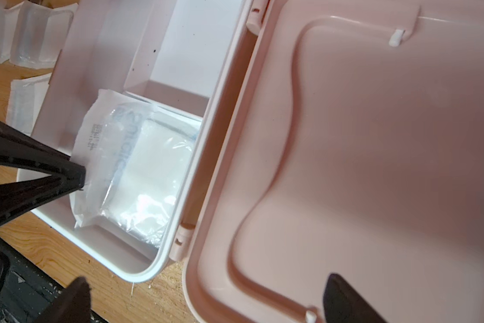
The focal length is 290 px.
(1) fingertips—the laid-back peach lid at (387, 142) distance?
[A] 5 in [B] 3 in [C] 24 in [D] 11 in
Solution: [A] 5 in
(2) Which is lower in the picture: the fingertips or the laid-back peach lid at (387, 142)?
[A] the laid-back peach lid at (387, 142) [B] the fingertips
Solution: [B] the fingertips
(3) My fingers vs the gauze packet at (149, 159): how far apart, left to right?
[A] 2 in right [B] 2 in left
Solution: [B] 2 in left
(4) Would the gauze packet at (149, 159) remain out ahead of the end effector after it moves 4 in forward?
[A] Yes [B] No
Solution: [A] Yes
